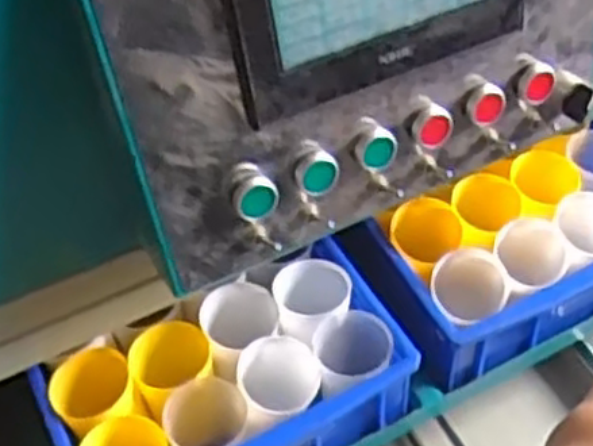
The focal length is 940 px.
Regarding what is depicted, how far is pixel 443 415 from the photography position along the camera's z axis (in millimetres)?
831

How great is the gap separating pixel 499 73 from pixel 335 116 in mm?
134

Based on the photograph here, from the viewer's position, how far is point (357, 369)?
2.354ft

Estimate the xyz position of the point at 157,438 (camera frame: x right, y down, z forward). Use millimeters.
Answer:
(-103, 160, 704)

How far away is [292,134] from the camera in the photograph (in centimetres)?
59.8

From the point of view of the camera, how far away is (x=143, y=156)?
1.849 ft

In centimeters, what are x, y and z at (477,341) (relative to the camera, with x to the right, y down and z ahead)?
(14.6, 9.5, 74.6)

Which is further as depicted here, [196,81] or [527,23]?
[527,23]

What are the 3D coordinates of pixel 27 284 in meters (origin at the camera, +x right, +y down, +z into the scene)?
(-0.182, 0.042, 0.655)

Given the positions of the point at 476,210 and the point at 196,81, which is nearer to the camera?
the point at 196,81

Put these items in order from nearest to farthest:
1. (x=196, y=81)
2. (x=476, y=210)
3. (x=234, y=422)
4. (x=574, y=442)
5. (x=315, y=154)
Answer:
(x=574, y=442)
(x=196, y=81)
(x=315, y=154)
(x=234, y=422)
(x=476, y=210)

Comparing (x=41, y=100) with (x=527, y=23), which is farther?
(x=527, y=23)

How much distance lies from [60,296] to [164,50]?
22.8cm

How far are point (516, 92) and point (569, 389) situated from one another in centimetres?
34.0

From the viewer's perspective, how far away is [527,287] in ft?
2.547

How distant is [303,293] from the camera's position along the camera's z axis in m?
0.763

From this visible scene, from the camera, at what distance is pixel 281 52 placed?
1.854 feet

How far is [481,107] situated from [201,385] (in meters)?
0.292

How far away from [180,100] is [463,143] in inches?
8.65

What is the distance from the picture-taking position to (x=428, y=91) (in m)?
0.640

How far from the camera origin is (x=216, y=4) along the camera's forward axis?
1.749 ft

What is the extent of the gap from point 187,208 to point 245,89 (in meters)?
0.086

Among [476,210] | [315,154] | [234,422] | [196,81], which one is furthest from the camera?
[476,210]
